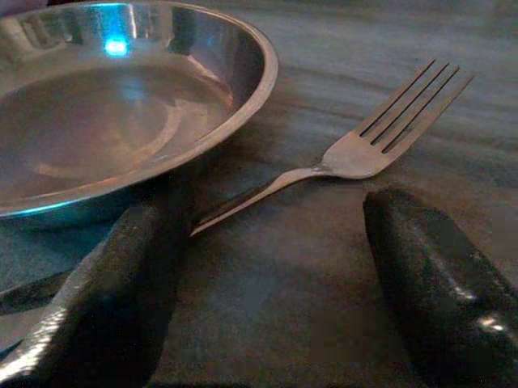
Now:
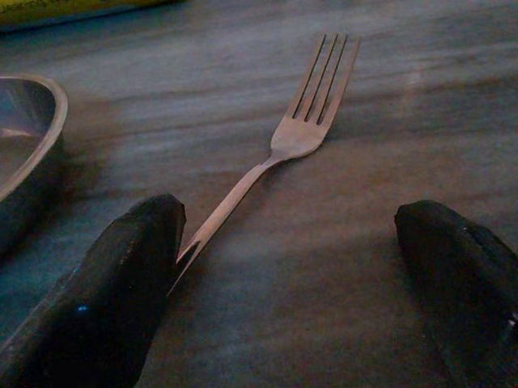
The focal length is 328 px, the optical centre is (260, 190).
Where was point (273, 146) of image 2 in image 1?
moved
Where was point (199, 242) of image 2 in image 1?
moved
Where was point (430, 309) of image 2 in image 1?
on the gripper
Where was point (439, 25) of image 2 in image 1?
out of view
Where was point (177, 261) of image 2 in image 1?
on the gripper
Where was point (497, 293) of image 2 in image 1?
on the gripper
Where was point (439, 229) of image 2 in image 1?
on the gripper
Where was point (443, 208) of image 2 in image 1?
on the gripper
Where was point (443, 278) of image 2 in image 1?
on the gripper
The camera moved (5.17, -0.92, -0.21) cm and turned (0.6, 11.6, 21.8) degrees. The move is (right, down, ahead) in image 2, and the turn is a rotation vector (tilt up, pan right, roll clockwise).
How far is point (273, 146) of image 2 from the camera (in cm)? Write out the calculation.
In image 1: it moved, so can't triangulate
Depth ≈ 13.1 cm
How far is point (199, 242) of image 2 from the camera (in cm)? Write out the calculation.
In image 1: it moved, so can't triangulate
Depth ≈ 10.0 cm
